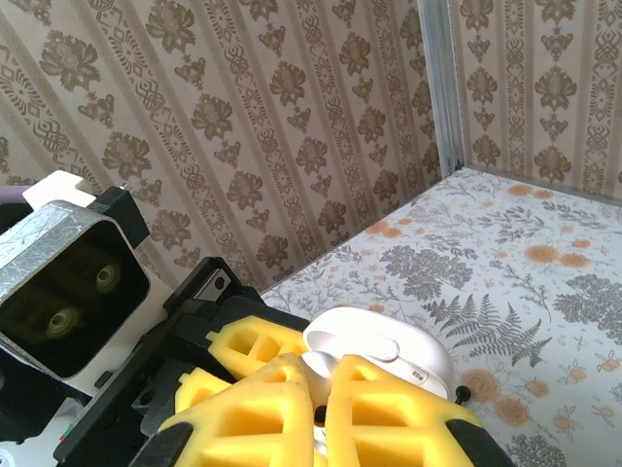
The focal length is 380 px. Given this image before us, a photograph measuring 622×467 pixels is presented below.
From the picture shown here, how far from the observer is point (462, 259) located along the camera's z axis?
1.921ft

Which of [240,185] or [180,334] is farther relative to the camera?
[240,185]

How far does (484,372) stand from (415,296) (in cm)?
15.0

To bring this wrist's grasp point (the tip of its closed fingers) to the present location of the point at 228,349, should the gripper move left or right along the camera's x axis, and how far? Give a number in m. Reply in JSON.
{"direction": "left", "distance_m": 0.032}

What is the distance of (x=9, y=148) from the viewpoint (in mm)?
490

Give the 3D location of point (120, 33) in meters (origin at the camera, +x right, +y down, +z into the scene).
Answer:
(-0.259, -0.268, 0.505)

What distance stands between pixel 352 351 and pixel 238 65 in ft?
1.915

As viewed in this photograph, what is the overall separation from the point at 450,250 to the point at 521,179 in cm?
24.4

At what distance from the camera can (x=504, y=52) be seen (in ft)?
2.148

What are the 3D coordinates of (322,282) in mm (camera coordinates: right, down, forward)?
(14, 84, 644)

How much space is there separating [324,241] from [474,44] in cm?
46.9

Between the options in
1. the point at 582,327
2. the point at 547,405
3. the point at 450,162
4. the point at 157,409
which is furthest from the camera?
the point at 450,162

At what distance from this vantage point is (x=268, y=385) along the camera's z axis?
0.250ft

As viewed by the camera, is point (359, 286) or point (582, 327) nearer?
point (582, 327)

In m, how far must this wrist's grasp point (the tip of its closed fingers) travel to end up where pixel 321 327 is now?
0.020

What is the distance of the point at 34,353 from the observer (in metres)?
0.105

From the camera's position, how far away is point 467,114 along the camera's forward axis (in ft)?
2.602

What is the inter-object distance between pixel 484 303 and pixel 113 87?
0.588 metres

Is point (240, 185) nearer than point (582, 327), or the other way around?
point (582, 327)

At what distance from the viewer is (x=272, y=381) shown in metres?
0.078

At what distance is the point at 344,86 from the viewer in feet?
2.271

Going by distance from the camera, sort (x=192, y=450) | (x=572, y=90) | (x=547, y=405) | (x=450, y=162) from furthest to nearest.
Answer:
(x=450, y=162), (x=572, y=90), (x=547, y=405), (x=192, y=450)

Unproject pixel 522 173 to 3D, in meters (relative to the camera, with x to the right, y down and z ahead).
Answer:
(0.416, -0.119, 0.751)

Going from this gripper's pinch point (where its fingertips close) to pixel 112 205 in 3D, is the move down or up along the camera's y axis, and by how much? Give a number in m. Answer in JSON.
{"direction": "up", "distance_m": 0.045}

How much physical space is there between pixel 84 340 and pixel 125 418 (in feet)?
0.131

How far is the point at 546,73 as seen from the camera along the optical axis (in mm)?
614

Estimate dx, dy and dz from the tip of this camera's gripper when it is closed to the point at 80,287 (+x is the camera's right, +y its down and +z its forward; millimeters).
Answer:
(-71, -19, 19)
